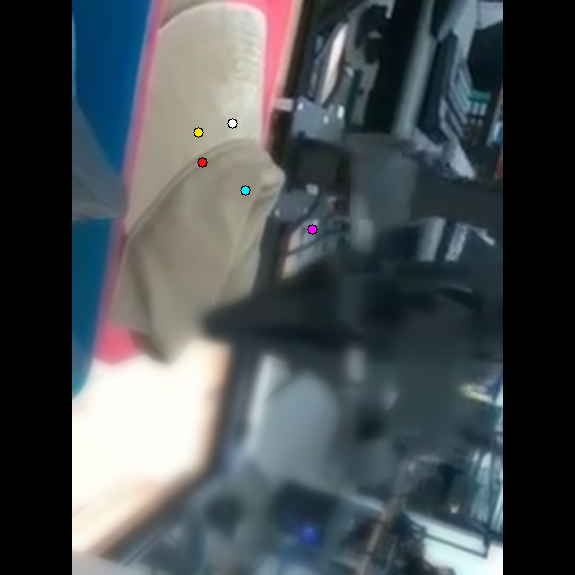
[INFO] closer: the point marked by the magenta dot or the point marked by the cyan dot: the point marked by the cyan dot
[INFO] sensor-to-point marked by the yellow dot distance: 39 centimetres
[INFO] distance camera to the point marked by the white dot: 40 centimetres
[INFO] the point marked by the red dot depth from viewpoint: 39 centimetres
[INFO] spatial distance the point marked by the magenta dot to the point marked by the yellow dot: 49 centimetres
